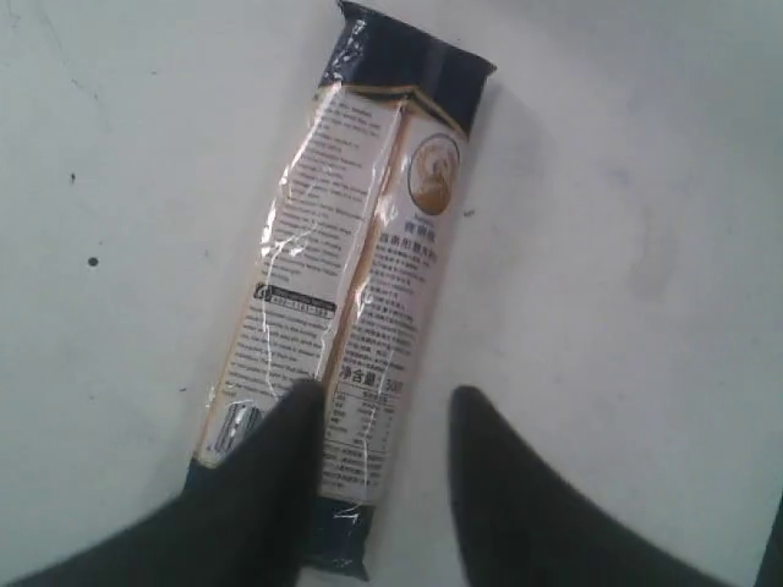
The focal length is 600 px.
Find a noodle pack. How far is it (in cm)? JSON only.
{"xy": [355, 281], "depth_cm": 29.6}
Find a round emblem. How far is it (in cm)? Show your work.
Position in the image: (431, 169)
Opposite edges: (422, 212), (441, 135)
Apparent size = √((441 − 422)² + (212 − 135)²) = 79 px
Real size ≈ 4.4 cm
Depth = focal length × real size ÷ apparent size = 600 × 4.4 ÷ 79 = 33.4 cm
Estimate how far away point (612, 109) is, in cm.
39.6
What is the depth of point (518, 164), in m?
0.368
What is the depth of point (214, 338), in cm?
30.2
